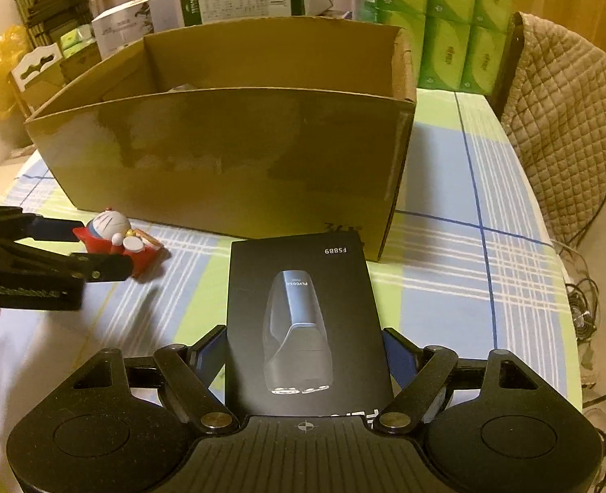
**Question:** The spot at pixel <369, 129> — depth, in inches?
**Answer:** 5in

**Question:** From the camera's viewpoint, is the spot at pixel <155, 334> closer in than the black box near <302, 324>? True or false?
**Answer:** False

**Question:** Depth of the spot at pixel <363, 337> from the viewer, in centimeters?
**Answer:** 13cm

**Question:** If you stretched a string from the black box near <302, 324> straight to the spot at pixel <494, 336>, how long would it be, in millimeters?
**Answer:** 148mm

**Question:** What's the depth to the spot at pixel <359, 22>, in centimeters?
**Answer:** 25cm

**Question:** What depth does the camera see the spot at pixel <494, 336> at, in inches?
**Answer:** 7in

